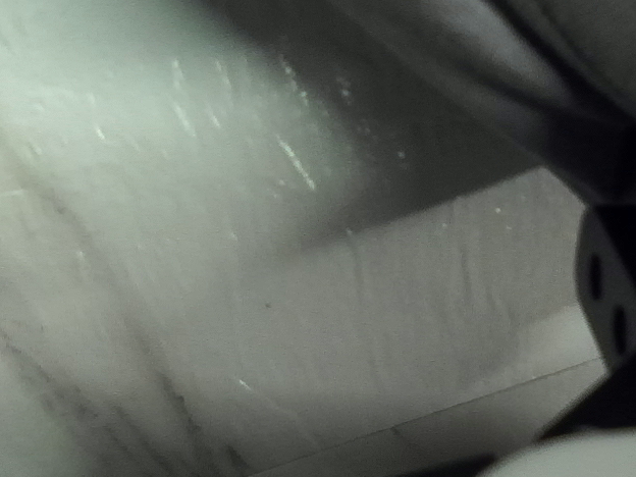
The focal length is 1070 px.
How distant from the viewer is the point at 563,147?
0.148 m

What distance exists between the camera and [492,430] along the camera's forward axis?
24.4 centimetres

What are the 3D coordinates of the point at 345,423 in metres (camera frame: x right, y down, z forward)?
(0.006, 0.040, 0.236)

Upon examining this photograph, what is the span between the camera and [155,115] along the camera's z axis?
192 mm

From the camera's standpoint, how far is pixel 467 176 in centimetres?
20.9

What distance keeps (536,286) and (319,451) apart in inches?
2.34

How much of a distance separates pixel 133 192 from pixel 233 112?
24 mm

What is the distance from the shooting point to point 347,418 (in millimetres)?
235

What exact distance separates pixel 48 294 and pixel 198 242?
0.031 meters

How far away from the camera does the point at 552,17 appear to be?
0.415 feet

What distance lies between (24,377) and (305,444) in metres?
0.062

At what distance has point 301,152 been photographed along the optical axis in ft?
0.657

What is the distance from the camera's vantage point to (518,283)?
0.225 meters

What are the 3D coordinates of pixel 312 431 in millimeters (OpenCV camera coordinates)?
(-1, 42, 236)

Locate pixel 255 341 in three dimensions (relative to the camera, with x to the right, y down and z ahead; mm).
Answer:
(-13, 21, 221)

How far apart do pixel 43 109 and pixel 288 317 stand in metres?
0.066

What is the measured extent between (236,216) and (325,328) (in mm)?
33

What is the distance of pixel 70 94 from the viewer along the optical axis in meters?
0.187
